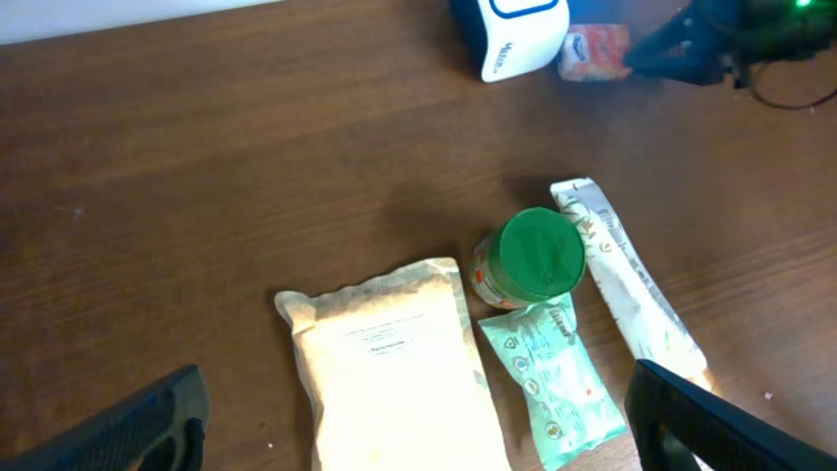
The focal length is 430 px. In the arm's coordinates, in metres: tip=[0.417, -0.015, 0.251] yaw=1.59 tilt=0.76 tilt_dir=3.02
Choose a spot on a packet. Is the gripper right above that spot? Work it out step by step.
Packet: pixel (387, 355)
Where the gripper would land: (375, 371)
Gap right in the image ~ 0.009 m
Gap up in the image ~ 0.012 m
Image right, in the arm's axes = (cos(yaw), sin(yaw)) = (cos(1.59), sin(1.59)) = (-0.019, 1.000)
Image up, in the arm's axes = (-sin(yaw), cos(yaw)) = (-1.000, -0.019)
Move = gap right * image right + gap up * image up = 0.009 * (-0.019, 1.000) + 0.012 * (-1.000, -0.019) = (-0.012, 0.009) m
New position = tip + move = (0.417, -0.015) + (-0.012, 0.009) = (0.405, -0.006) m
Distance to move = sqrt((-0.012)**2 + 0.009**2) = 0.015 m
Lined up (within 0.02 m)? 0.015 < 0.02, so yes
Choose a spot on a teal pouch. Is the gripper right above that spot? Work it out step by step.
Teal pouch: pixel (577, 420)
Where the gripper would land: (375, 371)
Gap right in the image ~ 0.154 m
Gap up in the image ~ -0.035 m
Image right, in the arm's axes = (cos(yaw), sin(yaw)) = (cos(1.59), sin(1.59)) = (-0.019, 1.000)
Image up, in the arm's axes = (-sin(yaw), cos(yaw)) = (-1.000, -0.019)
Move = gap right * image right + gap up * image up = 0.154 * (-0.019, 1.000) + (-0.035) * (-1.000, -0.019) = (0.032, 0.155) m
New position = tip + move = (0.417, -0.015) + (0.032, 0.155) = (0.449, 0.140) m
Distance to move = sqrt(0.032**2 + 0.155**2) = 0.158 m
Lined up (within 0.02 m)? 0.158 >= 0.02, so no
